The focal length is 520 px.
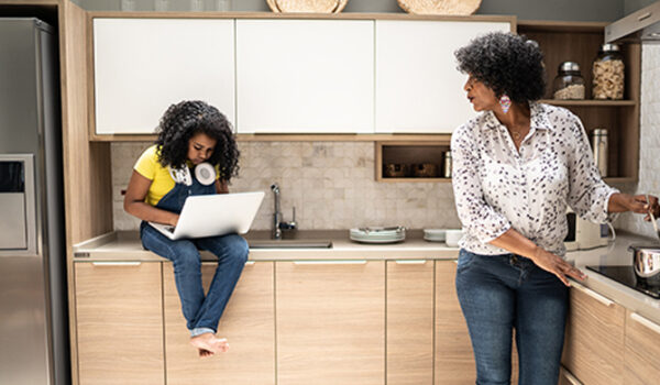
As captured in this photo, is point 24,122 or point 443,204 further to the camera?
point 443,204

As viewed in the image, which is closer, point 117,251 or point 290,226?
point 117,251

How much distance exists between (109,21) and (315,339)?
1833 millimetres

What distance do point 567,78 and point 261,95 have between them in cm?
160

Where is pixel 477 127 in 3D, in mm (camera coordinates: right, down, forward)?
(496, -219, 1742)

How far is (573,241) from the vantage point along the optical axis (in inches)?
93.1

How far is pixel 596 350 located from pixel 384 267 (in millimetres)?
992

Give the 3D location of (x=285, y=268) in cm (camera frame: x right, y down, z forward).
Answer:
(-21, 36, 244)

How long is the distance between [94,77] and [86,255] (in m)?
0.87

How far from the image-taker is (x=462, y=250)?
1.83 metres

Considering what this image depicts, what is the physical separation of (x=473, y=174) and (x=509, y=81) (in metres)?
0.31

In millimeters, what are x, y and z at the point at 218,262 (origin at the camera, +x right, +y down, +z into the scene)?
(-508, 318, 2365)

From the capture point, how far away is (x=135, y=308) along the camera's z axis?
2432 mm

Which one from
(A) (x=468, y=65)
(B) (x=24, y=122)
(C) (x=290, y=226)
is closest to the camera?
(A) (x=468, y=65)

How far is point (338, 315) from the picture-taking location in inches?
97.0

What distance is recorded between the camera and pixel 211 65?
257cm

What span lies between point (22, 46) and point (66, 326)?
1.30 m

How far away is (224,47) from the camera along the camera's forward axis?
8.43 feet

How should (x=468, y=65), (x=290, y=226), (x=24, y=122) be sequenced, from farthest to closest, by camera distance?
(x=290, y=226), (x=24, y=122), (x=468, y=65)

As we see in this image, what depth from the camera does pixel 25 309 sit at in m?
2.30

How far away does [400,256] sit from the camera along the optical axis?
8.07 feet

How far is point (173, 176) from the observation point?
2.32 m

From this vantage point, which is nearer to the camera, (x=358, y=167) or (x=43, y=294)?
(x=43, y=294)
